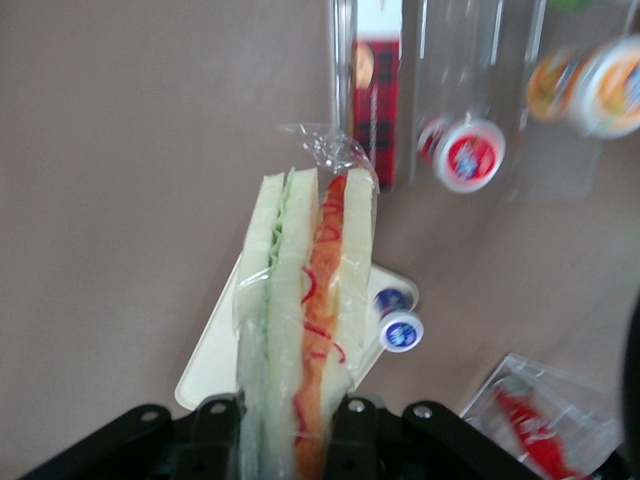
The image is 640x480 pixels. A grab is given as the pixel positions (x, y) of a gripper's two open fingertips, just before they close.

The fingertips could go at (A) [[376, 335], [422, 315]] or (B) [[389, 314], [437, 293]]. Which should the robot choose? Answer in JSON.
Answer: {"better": "A", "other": "finger_hits_object"}

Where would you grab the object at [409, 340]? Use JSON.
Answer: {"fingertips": [[369, 328], [424, 312]]}

